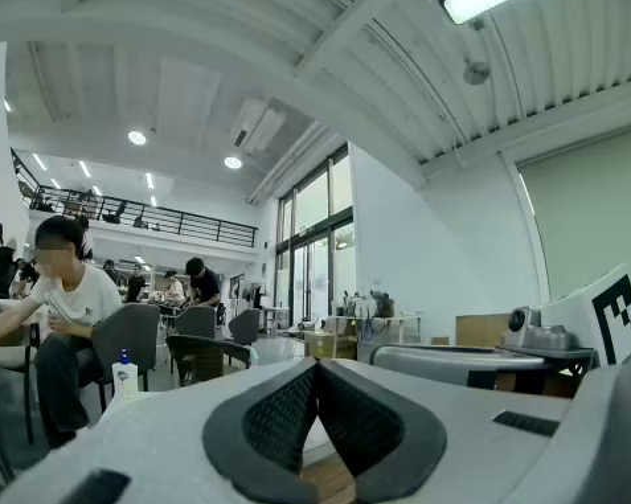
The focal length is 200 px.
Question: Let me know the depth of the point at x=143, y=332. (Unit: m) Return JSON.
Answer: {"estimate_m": 0.829}

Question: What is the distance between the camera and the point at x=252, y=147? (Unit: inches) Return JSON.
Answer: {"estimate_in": 195.4}

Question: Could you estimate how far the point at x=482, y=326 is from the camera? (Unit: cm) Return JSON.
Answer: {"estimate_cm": 157.0}

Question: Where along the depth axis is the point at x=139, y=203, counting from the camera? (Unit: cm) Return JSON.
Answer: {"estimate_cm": 470.1}

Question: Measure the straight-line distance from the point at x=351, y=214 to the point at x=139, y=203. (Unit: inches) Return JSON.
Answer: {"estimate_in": 234.4}

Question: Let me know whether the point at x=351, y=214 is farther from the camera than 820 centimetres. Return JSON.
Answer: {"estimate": false}

